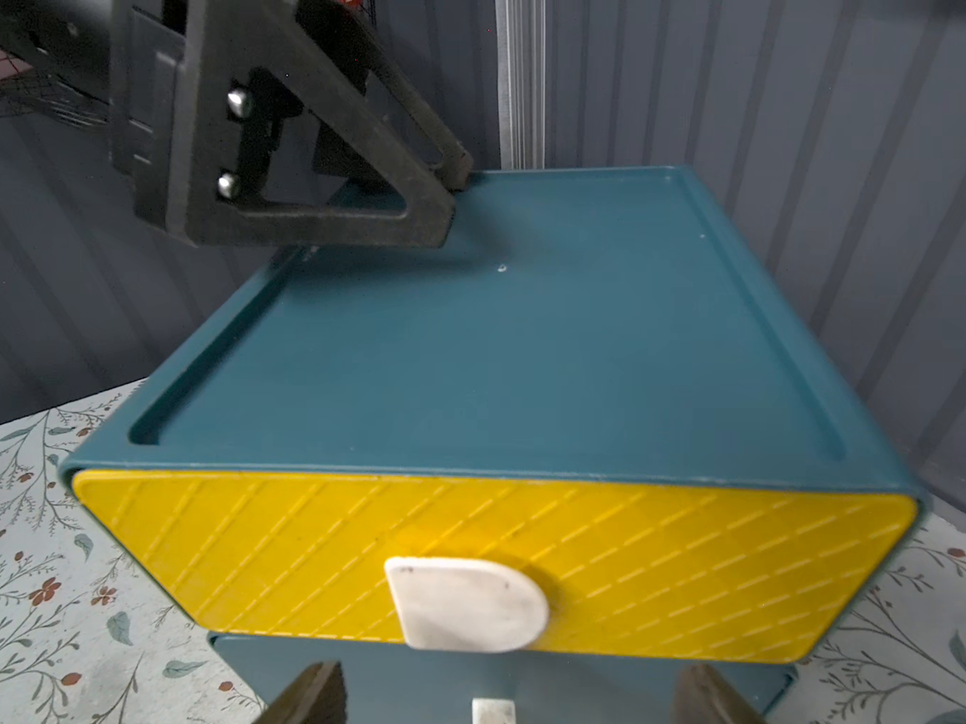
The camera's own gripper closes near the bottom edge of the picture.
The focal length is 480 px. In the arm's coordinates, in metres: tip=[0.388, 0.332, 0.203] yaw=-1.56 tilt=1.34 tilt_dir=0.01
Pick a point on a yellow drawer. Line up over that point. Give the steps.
Yellow drawer: pixel (626, 545)
Where the gripper would land: below the picture
Offset right in the picture ≈ 0.026 m
Offset up in the picture ≈ 0.025 m
Picture right, in the arm's axes = (cos(yaw), sin(yaw)) = (cos(-1.56), sin(-1.56)) = (0.011, -1.000)
Picture up, in the arm's axes = (-sin(yaw), cos(yaw)) = (1.000, 0.011)
Move = offset right × picture right + offset up × picture up = 0.026 × (0.011, -1.000) + 0.025 × (1.000, 0.011) = (0.025, -0.026) m
Target = tip + move = (0.388, 0.332) + (0.025, -0.026) = (0.413, 0.306) m
Length of the move = √(0.025² + (-0.026)²) = 0.036 m
Already lined up (within 0.02 m)? 0.036 ≥ 0.02, so no
